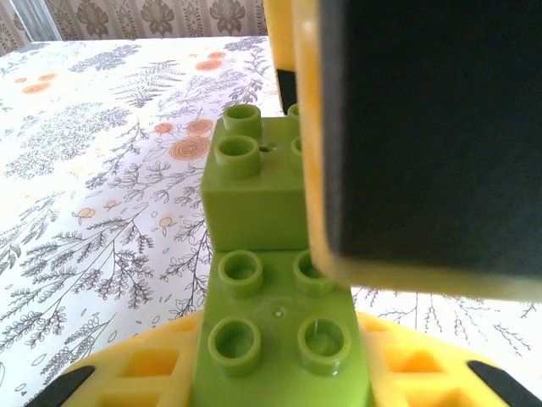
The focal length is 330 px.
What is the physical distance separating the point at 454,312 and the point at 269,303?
5.92 inches

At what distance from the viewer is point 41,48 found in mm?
593

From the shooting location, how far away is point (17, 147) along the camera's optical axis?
0.335m

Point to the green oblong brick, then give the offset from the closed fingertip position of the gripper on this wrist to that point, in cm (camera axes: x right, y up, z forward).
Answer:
(279,322), offset (-0.1, 1.1, -3.0)

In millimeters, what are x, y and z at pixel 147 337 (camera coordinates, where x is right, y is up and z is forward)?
(-28, -30, 74)

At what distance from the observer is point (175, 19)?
0.631m

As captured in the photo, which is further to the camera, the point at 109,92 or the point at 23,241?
the point at 109,92

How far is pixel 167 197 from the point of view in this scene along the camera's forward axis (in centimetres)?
26.1

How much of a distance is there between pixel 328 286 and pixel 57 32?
84.9 centimetres

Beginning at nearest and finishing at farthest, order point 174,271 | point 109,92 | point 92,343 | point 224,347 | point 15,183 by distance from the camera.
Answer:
point 224,347, point 92,343, point 174,271, point 15,183, point 109,92

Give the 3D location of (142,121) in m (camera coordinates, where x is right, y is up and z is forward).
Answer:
(-0.143, 0.090, 0.358)

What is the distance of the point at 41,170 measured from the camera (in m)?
0.302

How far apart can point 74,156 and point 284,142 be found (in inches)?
12.15

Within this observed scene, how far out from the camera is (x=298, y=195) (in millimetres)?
67

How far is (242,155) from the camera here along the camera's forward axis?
67 mm

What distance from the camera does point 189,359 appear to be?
65mm

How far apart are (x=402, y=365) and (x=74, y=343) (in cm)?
17.7

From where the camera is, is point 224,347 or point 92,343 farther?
point 92,343
